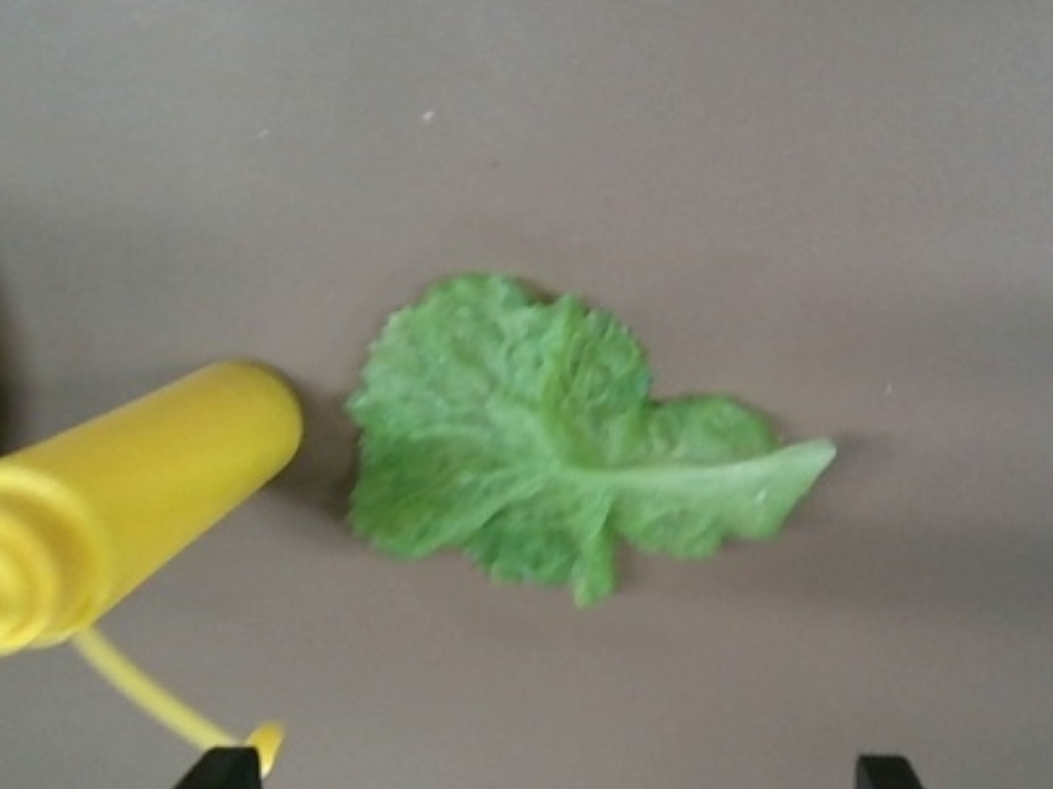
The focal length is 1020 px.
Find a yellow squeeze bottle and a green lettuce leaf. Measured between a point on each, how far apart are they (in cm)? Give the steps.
Yellow squeeze bottle: pixel (56, 529), depth: about 24.4 cm
Green lettuce leaf: pixel (518, 445), depth: about 35.4 cm
Difference in the image plane: about 10.1 cm
Depth difference = 35.4 - 24.4 = 11.0 cm
Total distance = sqrt(difference in the image plane^2 + depth difference^2) = sqrt(10.1^2 + 11.0^2) = 14.9 cm
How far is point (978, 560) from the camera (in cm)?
38.1
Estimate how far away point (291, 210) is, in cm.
36.1
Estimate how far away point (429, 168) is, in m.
0.354
